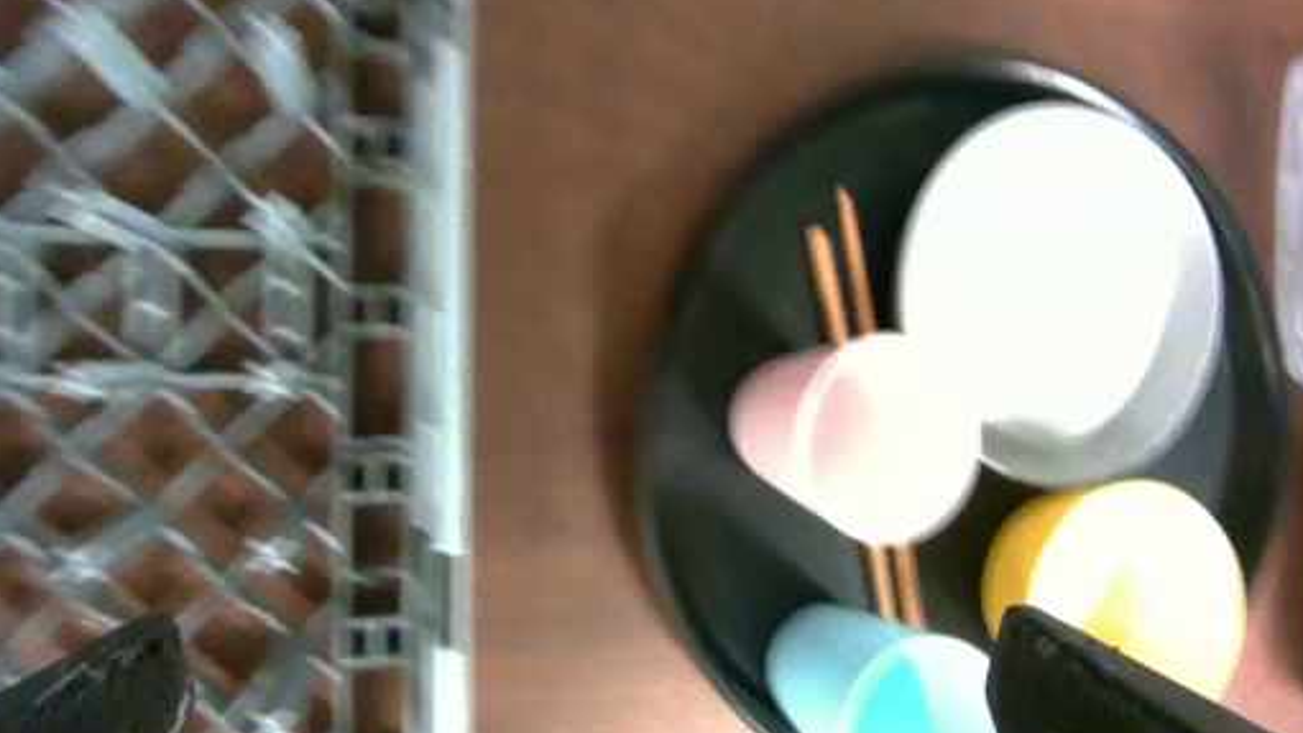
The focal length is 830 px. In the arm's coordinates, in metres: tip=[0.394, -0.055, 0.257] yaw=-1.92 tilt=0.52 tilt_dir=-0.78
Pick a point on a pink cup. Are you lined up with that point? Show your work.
Pink cup: pixel (852, 415)
Where the gripper would land: (463, 479)
Offset right in the picture ≈ 0.145 m
Offset up in the picture ≈ 0.020 m
Picture right, in the arm's axes = (cos(yaw), sin(yaw)) = (cos(-1.92), sin(-1.92)) = (-0.342, -0.940)
Picture up, in the arm's axes = (-sin(yaw), cos(yaw)) = (0.940, -0.342)
Move = offset right · picture right + offset up · picture up = 0.145 · (-0.342, -0.940) + 0.020 · (0.940, -0.342) = (-0.031, -0.143) m
Target = tip + move = (0.394, -0.055) + (-0.031, -0.143) = (0.363, -0.198) m
Distance to move = √((-0.031)² + (-0.143)²) = 0.146 m
Lined up (within 0.02 m)? 0.146 ≥ 0.02, so no
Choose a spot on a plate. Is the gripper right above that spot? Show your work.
Plate: pixel (749, 558)
Where the gripper would land: (463, 479)
Offset right in the picture ≈ 0.142 m
Offset up in the picture ≈ -0.051 m
Picture right, in the arm's axes = (cos(yaw), sin(yaw)) = (cos(-1.92), sin(-1.92)) = (-0.342, -0.940)
Picture up, in the arm's axes = (-sin(yaw), cos(yaw)) = (0.940, -0.342)
Move = offset right · picture right + offset up · picture up = 0.142 · (-0.342, -0.940) + (-0.051) · (0.940, -0.342) = (-0.097, -0.116) m
Target = tip + move = (0.394, -0.055) + (-0.097, -0.116) = (0.297, -0.171) m
Distance to move = √((-0.097)² + (-0.116)²) = 0.151 m
Lined up (within 0.02 m)? 0.151 ≥ 0.02, so no
